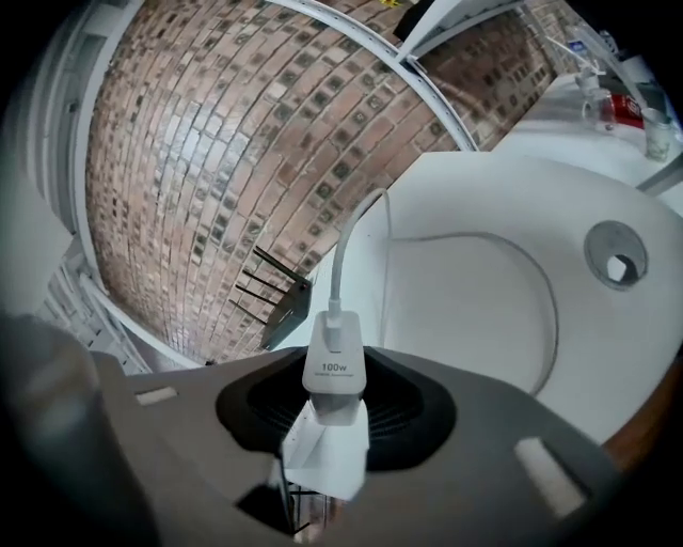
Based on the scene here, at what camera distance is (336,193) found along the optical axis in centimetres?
47.4

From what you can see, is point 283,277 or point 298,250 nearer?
point 298,250

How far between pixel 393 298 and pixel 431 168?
0.333 m

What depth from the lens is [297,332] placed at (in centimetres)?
41.9

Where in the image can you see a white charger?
(334, 374)

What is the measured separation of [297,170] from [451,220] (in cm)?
43.3

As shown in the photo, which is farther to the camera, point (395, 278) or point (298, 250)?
point (298, 250)

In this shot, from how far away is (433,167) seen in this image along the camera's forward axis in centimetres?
31.3

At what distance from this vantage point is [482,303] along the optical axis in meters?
0.119

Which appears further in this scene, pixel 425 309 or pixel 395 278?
pixel 395 278

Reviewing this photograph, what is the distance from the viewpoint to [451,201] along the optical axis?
0.219m

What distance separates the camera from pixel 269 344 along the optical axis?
47.9cm

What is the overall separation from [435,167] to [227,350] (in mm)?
1595

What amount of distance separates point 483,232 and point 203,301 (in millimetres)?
1125

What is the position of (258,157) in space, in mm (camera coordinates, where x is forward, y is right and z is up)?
(398, -247, 339)

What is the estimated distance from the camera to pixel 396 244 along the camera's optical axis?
0.285 m

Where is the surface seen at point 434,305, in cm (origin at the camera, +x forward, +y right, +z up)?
(16.3, 10.5, -3.9)

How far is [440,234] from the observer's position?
209 millimetres
